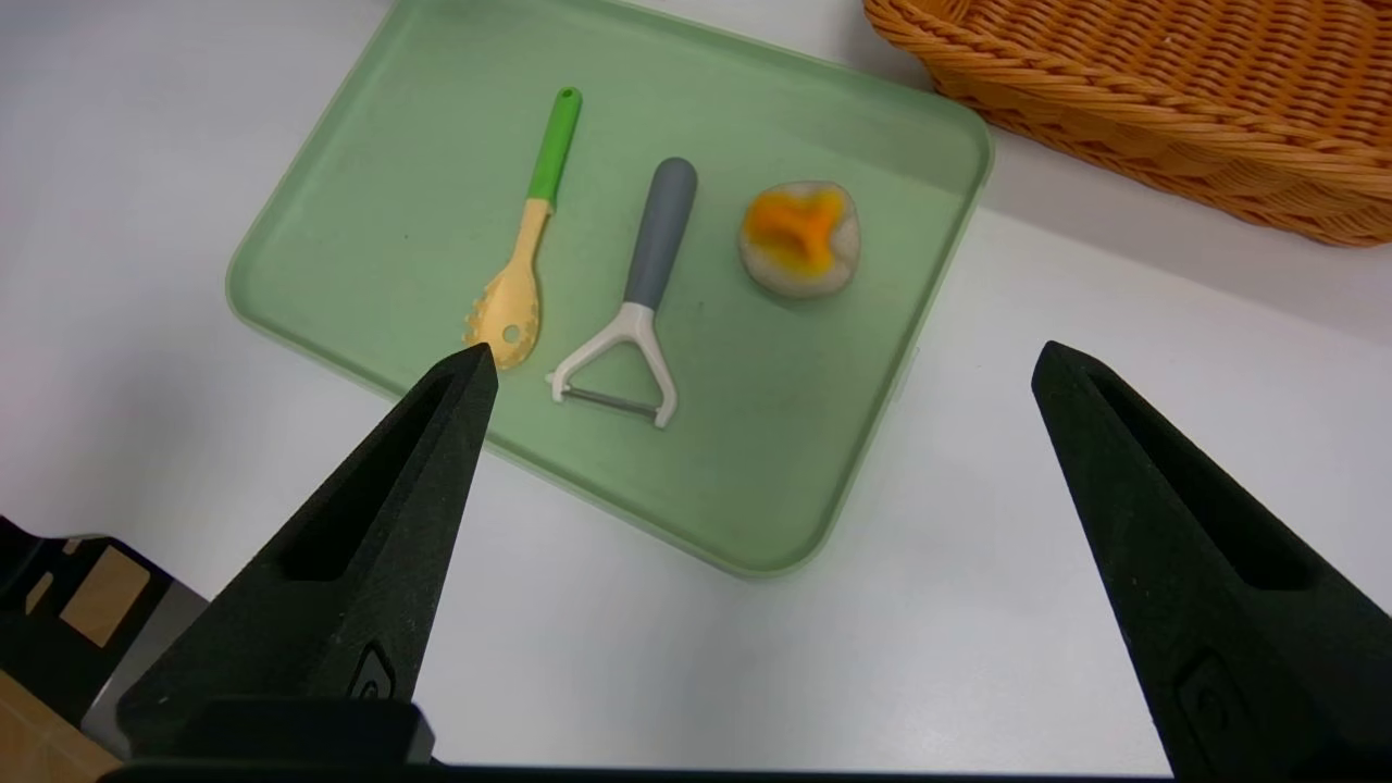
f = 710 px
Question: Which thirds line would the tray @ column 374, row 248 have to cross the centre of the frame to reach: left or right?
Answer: right

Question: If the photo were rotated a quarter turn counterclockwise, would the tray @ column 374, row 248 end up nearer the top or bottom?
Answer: bottom

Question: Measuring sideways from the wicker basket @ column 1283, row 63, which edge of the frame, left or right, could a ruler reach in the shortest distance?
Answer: right

